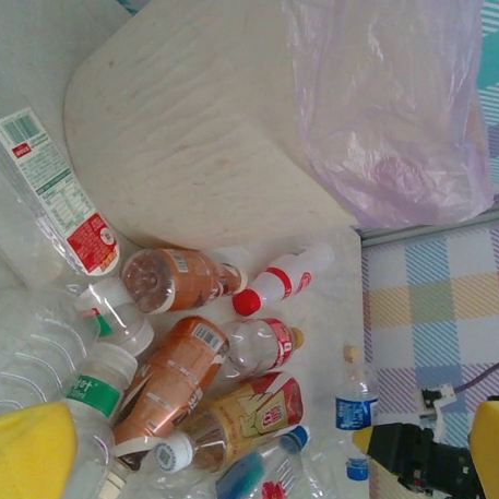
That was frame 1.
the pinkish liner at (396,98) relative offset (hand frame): right by 2 in / up by 2 in / forward by 6 in
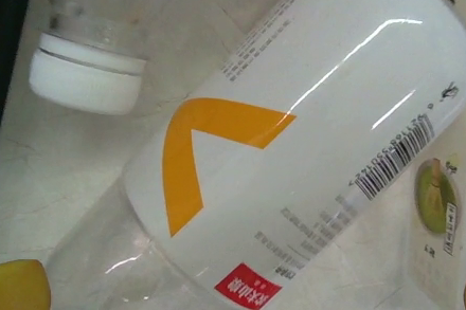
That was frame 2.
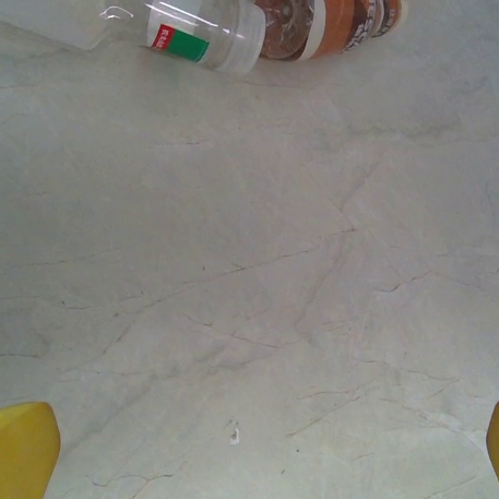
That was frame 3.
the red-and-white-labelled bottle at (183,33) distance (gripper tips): 8 in
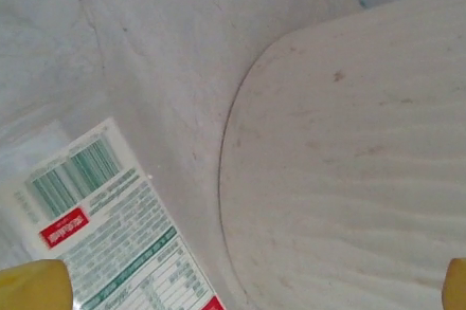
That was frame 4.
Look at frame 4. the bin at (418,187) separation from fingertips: 3 in
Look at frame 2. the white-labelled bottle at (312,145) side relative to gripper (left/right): right
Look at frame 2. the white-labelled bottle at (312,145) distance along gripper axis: 1 in
